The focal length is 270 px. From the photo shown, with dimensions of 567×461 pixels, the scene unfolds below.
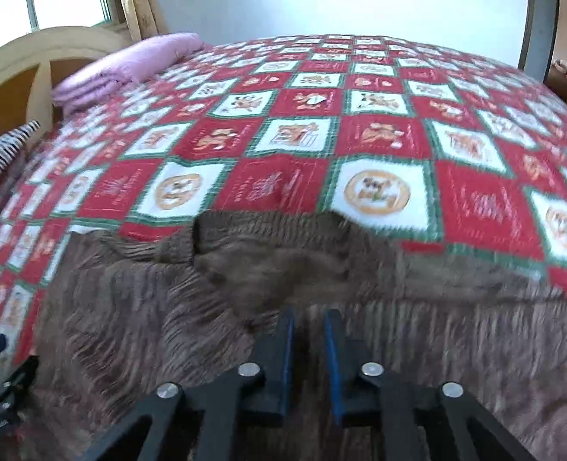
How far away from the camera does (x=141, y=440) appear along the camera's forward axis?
0.046 metres

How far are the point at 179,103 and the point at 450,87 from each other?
48.4cm

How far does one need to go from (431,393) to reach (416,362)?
5.6 cm

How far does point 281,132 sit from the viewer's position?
289 mm

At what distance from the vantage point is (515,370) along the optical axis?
8.5 cm

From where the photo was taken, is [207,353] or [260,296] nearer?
[207,353]

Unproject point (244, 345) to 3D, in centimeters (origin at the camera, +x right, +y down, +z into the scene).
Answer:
(-2.1, 5.9, 12.8)

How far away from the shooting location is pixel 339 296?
0.140 meters

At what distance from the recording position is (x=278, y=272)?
0.161m

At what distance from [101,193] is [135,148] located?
0.290 ft

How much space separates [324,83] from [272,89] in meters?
0.083

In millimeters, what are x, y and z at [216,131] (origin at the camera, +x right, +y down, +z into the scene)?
(-86, -126, 315)

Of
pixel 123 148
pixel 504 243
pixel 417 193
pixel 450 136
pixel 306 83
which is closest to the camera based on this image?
pixel 504 243

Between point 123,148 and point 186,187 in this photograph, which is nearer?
point 186,187

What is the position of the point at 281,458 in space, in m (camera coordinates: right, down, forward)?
(-0.004, 0.104, 0.089)

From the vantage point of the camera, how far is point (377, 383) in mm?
63

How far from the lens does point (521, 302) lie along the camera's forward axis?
101 mm

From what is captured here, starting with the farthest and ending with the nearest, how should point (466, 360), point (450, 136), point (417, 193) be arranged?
point (450, 136) → point (417, 193) → point (466, 360)

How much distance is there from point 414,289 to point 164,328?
0.148 m

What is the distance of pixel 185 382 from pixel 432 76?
57.6 centimetres

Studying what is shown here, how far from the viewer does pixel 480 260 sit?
0.431ft

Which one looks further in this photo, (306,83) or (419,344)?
(306,83)

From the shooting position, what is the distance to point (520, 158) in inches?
8.10
